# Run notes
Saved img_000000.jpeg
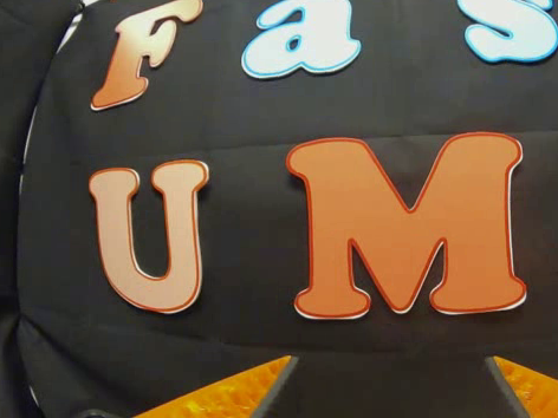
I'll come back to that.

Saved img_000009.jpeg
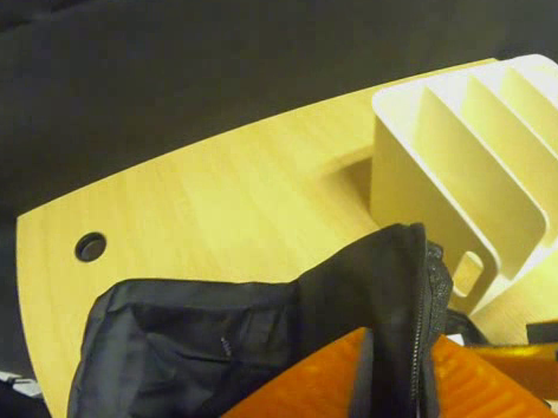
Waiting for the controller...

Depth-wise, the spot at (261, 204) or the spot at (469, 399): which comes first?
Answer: The spot at (469, 399)
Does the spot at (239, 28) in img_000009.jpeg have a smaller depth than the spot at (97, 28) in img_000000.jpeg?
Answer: Yes
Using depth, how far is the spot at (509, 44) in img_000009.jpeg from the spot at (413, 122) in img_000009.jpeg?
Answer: 584 mm
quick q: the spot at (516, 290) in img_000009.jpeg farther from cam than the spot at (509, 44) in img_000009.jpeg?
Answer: No
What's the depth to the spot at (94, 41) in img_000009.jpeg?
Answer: 414 mm
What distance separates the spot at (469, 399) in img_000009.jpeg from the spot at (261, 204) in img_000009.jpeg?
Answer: 486 mm
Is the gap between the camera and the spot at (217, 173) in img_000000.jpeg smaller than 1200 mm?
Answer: Yes
